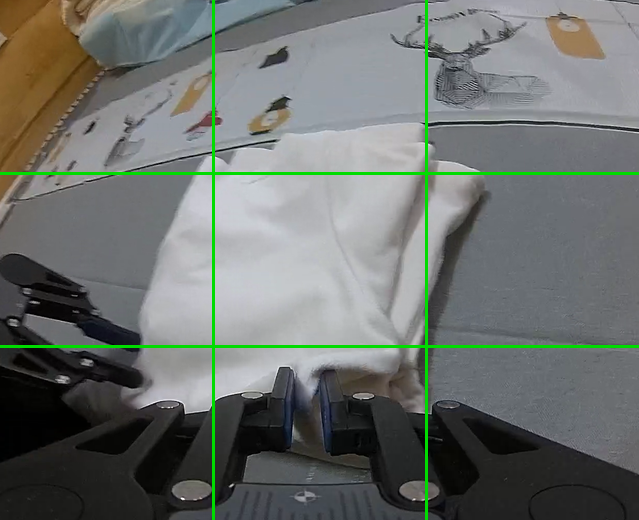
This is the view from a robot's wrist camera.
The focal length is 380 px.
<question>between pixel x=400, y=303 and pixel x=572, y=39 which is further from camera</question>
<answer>pixel x=572, y=39</answer>
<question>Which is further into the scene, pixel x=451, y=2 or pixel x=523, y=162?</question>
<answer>pixel x=451, y=2</answer>
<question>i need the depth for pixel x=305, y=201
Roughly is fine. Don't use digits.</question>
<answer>twenty-eight centimetres</answer>
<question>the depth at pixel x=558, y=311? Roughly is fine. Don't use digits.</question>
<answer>twenty-one centimetres</answer>
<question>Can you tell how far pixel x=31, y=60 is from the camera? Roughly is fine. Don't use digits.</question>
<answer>ninety-six centimetres</answer>
